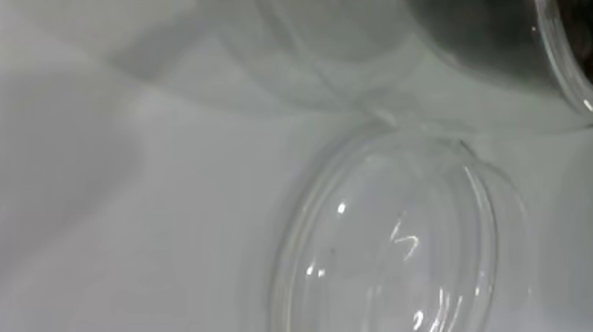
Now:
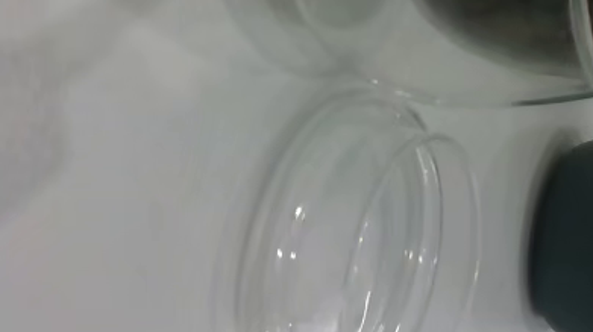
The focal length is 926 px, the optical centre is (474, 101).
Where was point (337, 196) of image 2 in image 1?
[372, 222]
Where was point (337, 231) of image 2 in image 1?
[375, 256]
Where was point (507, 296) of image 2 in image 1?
[592, 304]
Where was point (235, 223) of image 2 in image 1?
[254, 259]
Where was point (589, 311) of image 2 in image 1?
out of view
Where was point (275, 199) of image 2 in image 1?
[298, 231]
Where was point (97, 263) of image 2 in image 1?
[100, 310]
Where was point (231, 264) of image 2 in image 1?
[252, 299]
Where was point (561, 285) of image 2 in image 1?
out of view
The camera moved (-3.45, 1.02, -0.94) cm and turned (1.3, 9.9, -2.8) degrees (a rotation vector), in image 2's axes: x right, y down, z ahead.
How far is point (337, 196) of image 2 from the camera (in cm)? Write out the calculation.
In image 1: (372, 222)
Lens distortion: small
Without the rotation = (372, 222) rotated by (-1.3, -9.9, 2.8) degrees = (198, 239)
Parallax in x = 198 - 337 = -139 px
Pixels from centre = 198 - 474 = -276 px
Depth = (focal length * move right - pixels from centre * move ahead) / parallax = (926 * (-3.45) - (-276) * (-0.94)) / (-139) = (-3194.7 - 259.44) / (-139) = -3454.14 / (-139) = 24.8 cm
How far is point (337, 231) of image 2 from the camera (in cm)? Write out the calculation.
In image 1: (375, 256)
Lens distortion: small
Without the rotation = (375, 256) rotated by (-1.3, -9.9, 2.8) degrees = (199, 274)
Parallax in x = 199 - 337 = -138 px
Pixels from centre = 199 - 474 = -275 px
Depth = (focal length * move right - pixels from centre * move ahead) / parallax = (926 * (-3.45) - (-275) * (-0.94)) / (-138) = (-3194.7 - 258.5) / (-138) = -3453.2 / (-138) = 25.0 cm
